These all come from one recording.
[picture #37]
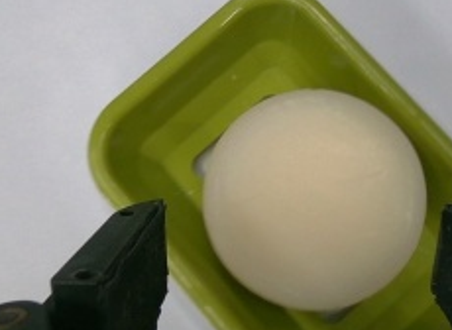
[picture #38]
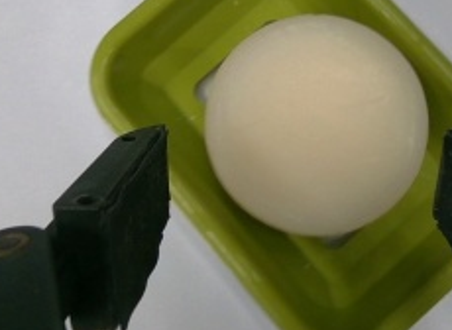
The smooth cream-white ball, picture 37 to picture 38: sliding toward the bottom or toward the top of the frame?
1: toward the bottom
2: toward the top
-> 2
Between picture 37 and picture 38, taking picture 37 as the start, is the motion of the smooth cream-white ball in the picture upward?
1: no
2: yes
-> 2
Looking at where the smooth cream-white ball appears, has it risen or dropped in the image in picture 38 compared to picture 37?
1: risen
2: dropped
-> 1
